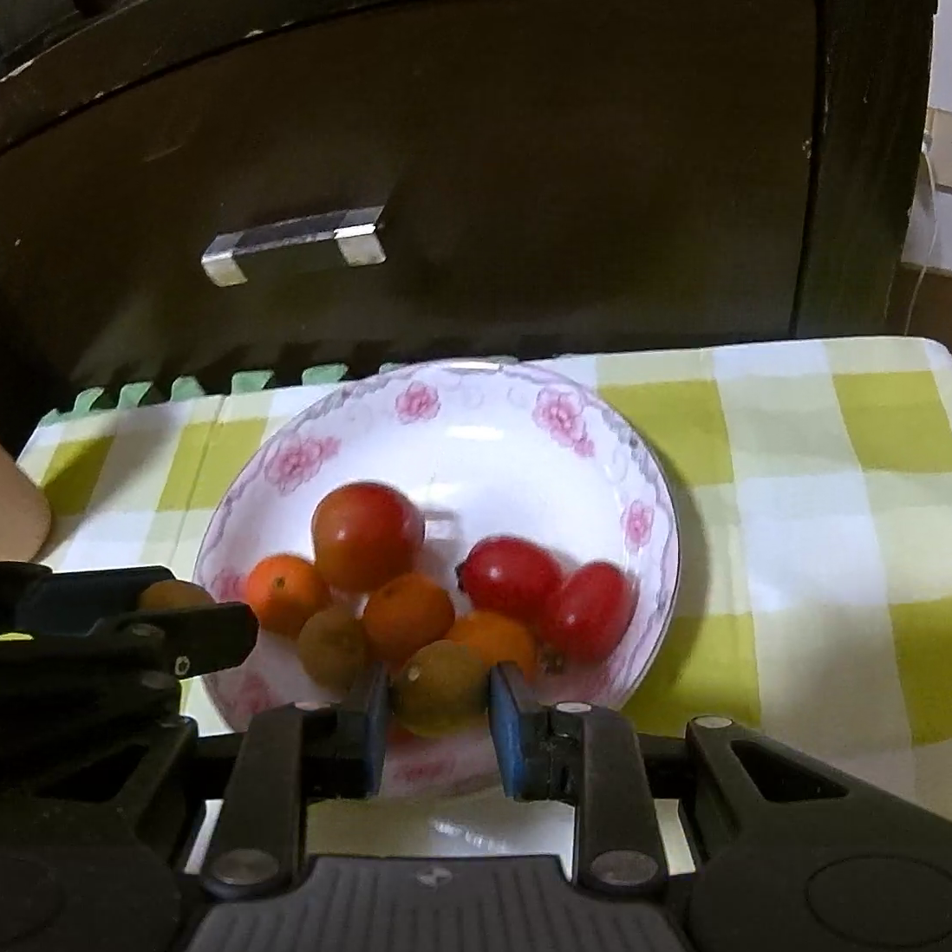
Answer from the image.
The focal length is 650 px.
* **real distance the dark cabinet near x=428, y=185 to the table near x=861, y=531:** 8.8 inches
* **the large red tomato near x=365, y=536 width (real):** 1.7 inches
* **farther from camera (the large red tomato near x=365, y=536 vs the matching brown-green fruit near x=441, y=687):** the large red tomato
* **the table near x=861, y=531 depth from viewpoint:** 8.3 inches
